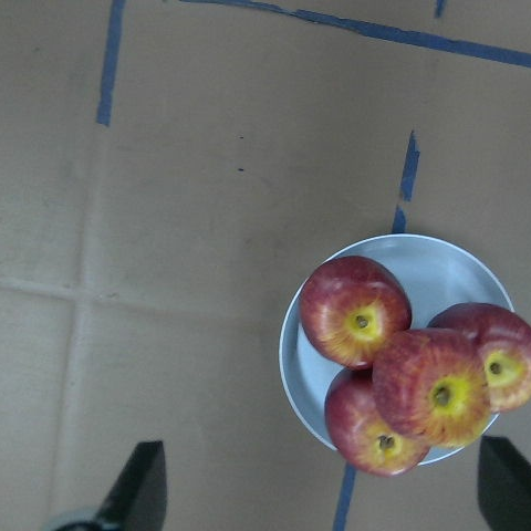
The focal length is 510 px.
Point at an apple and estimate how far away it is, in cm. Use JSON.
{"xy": [353, 303], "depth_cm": 33.4}
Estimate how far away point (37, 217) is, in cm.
39.7
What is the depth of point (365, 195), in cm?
39.5
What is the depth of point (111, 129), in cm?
38.8
